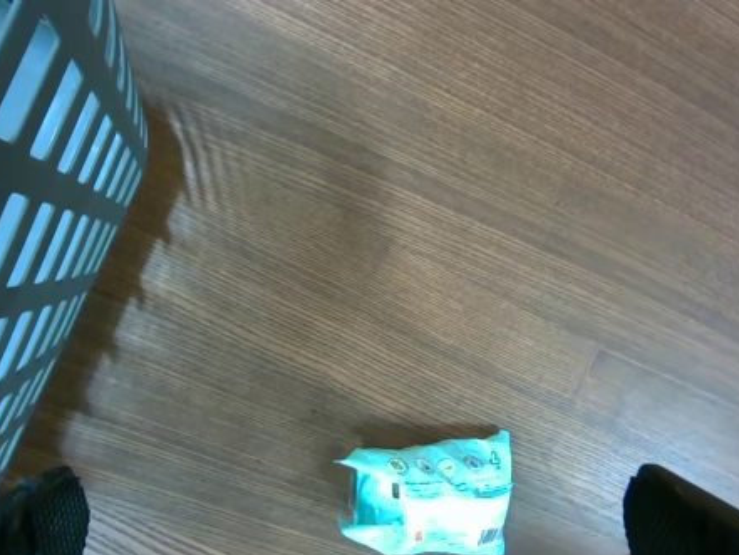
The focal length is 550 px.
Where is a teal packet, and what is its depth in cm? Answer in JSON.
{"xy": [429, 502], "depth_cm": 31.1}
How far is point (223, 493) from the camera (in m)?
0.334
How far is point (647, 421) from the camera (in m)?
0.382
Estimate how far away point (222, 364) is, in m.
0.330
